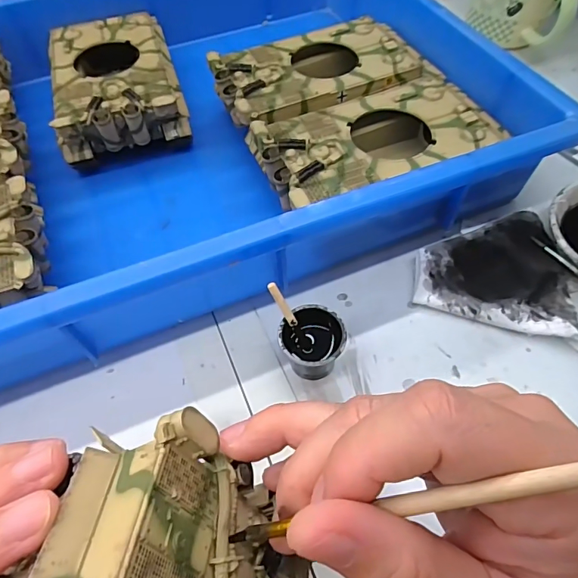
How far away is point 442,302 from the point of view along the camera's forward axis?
279 millimetres

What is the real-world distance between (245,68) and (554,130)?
0.754 feet

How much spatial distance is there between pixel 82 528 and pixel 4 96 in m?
0.355

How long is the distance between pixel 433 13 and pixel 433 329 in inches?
10.72

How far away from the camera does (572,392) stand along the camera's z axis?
0.250m

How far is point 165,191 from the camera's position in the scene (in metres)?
0.356

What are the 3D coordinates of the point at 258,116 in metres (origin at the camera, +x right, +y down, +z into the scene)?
(-0.022, -0.126, 0.317)

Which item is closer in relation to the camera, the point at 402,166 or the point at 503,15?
the point at 402,166

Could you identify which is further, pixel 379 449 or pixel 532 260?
pixel 532 260

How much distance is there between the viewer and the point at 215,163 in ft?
1.217

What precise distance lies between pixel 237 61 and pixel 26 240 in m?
0.219

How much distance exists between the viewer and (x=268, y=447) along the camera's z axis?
0.139 metres

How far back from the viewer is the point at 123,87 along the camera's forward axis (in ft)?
1.119

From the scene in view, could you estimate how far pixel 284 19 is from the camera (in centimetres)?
49.1

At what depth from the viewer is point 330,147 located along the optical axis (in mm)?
290

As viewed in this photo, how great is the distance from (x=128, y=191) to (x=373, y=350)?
9.35 inches

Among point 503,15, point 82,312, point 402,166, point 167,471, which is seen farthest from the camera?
point 503,15

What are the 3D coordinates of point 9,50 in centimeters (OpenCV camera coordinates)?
(-26.5, -22.6, 41.0)

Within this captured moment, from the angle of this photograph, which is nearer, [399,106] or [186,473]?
[186,473]

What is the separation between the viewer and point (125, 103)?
32.9 cm

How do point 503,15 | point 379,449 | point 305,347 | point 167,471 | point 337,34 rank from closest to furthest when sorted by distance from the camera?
1. point 379,449
2. point 167,471
3. point 305,347
4. point 337,34
5. point 503,15

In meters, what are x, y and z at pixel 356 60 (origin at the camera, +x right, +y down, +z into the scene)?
(0.055, -0.187, 0.353)

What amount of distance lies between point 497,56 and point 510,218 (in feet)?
0.397
